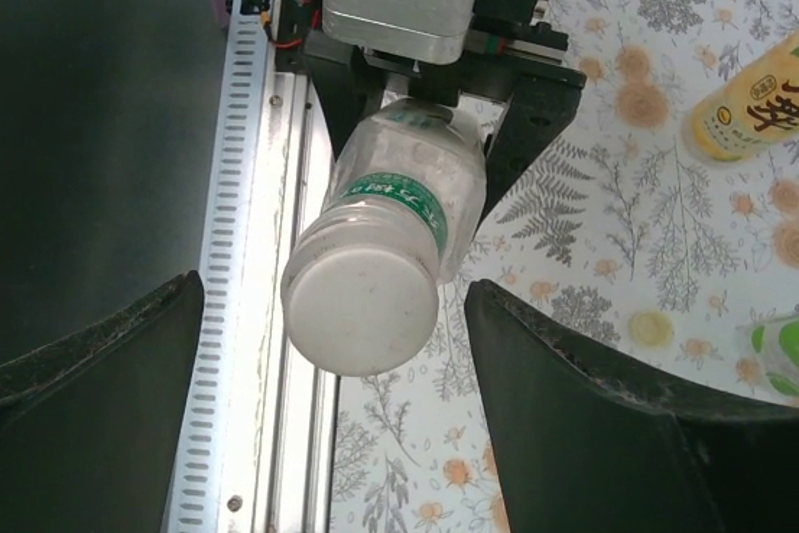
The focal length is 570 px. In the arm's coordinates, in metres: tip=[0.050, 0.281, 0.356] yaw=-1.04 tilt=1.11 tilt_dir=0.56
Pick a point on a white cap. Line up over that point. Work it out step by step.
White cap: at (361, 304)
Where the gripper would land: (332, 288)
Offset right in the picture ≈ 0.008 m
Offset up in the picture ≈ -0.005 m
Picture right, in the arm's axes = (cos(yaw), sin(yaw)) = (cos(-1.04), sin(-1.04)) = (0.506, -0.862)
Picture up, in the arm's axes = (-sin(yaw), cos(yaw)) = (0.862, 0.506)
Move = offset right * picture right + offset up * picture up = 0.008 * (0.506, -0.862) + (-0.005) * (0.862, 0.506) = (0.000, -0.009) m
Target = tip + move = (0.050, 0.281) + (0.000, -0.009) = (0.050, 0.272) m
Distance to move = sqrt(0.000^2 + (-0.009)^2) = 0.009 m
Lined up before moving (within 0.02 m)? 0.009 < 0.02, so yes
